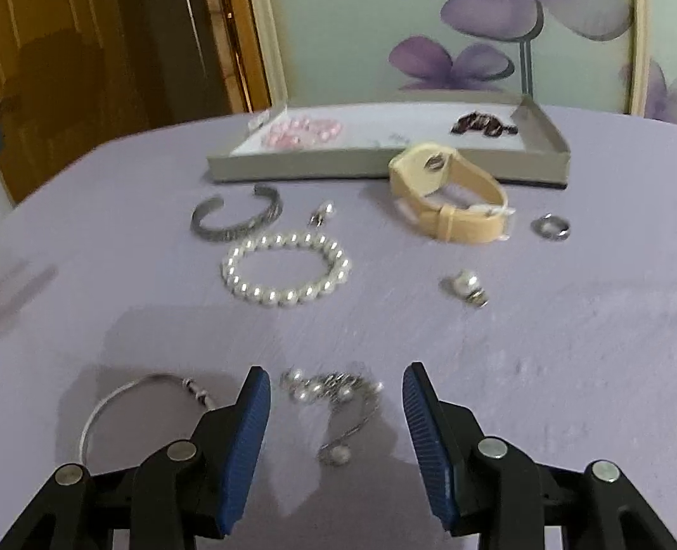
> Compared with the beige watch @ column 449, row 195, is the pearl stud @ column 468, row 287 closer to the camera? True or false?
True
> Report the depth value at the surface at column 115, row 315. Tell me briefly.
Approximately 208 millimeters.
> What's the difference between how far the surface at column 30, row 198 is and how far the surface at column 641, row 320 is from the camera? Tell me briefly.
314 millimeters.
